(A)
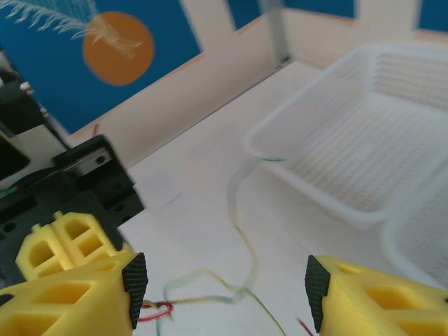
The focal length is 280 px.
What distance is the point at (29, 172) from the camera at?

Somewhere near 158 mm.

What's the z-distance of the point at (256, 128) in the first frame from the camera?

About 490 mm from the camera.

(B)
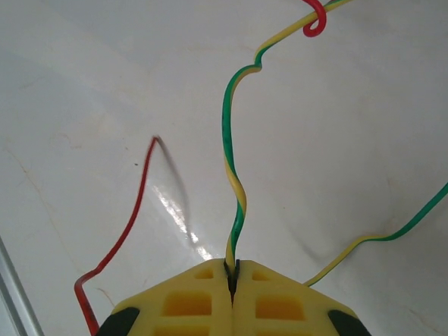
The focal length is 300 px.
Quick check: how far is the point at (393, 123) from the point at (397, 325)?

Approximately 99 mm.

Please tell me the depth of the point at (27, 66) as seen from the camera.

I'd estimate 261 mm.

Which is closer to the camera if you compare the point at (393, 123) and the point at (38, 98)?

It's the point at (393, 123).

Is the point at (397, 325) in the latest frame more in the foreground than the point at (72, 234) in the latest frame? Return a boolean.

true

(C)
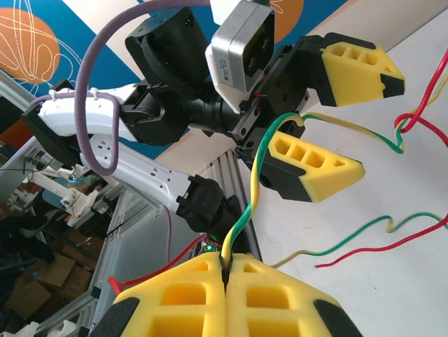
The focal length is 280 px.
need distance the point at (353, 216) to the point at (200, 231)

~270 mm

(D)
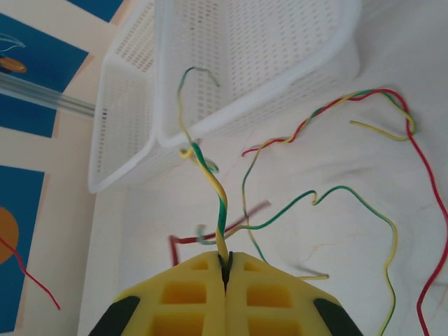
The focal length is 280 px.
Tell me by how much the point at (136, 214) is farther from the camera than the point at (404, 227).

Roughly 362 mm farther from the camera.

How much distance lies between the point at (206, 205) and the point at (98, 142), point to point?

Around 298 mm, point to point.

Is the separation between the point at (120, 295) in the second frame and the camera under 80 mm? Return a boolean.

false

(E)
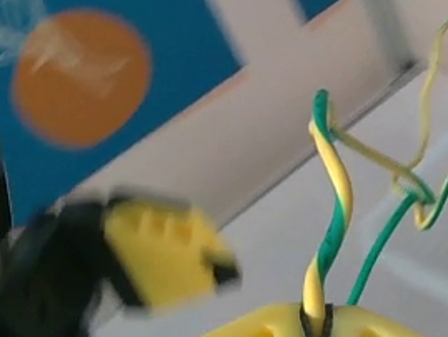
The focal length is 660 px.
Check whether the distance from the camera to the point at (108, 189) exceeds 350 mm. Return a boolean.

true

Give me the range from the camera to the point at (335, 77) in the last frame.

963 mm or so.

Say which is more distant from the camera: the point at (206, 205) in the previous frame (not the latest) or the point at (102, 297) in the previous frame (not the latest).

It would be the point at (102, 297) in the previous frame (not the latest).

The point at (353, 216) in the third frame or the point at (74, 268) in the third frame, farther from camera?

The point at (74, 268) in the third frame is the more distant one.

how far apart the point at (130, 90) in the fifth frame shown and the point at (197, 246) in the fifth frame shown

It comes to 556 mm.

